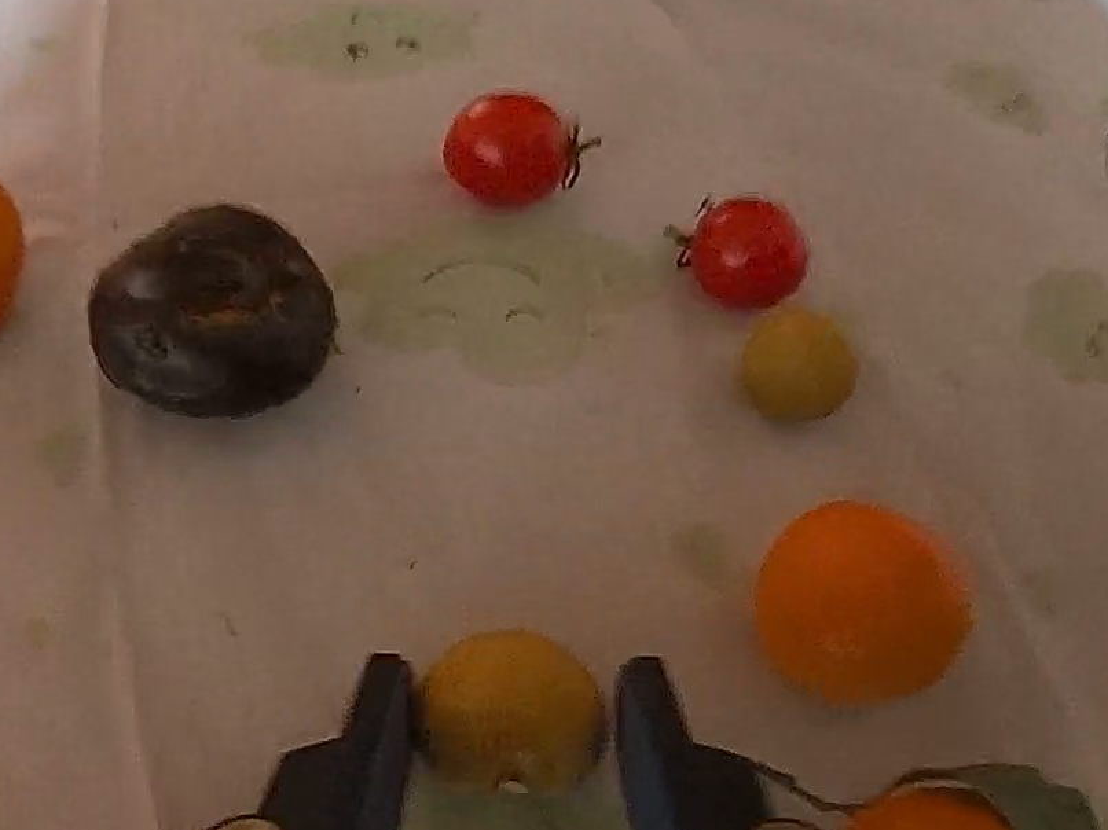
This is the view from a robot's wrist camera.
In this photo, the way the leaf must go, left or right, to reach the small yellow-green fruit at pixel [799, 366] is left.
Which way the lemon moves to reach the small yellow-green fruit at pixel [799, 366], left or right in the image: right.
In terms of distance from the viewer, the leaf is, compared with the small yellow-green fruit at pixel [799, 366], closer.
depth from camera, the small yellow-green fruit at pixel [799, 366] vs the lemon: farther
In this shot, the vertical image direction of the lemon with respect to the small yellow-green fruit at pixel [799, 366] is down.
